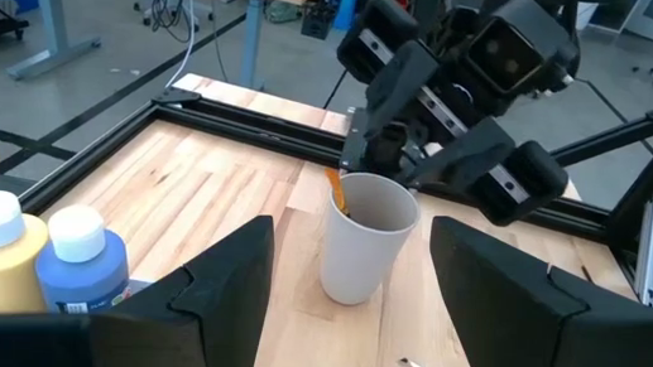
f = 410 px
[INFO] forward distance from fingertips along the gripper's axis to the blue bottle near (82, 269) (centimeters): 10.6
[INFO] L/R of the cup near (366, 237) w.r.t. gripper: right
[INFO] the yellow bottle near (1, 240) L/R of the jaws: left
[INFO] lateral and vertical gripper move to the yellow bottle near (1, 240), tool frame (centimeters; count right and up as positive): [-19.3, -6.5]
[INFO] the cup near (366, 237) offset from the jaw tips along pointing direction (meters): 0.204
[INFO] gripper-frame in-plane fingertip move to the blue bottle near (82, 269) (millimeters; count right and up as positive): [-148, -82]
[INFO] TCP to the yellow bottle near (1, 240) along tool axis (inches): 4.2
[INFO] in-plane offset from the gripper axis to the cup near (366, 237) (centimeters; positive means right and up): [3.0, -11.7]
